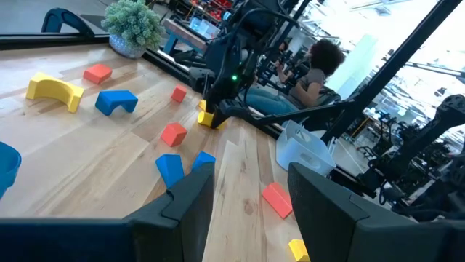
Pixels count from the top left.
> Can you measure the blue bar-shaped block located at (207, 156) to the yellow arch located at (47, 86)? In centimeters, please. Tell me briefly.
My estimate is 25.8 cm.
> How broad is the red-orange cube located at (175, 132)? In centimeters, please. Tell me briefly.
I'd put it at 3.6 cm.
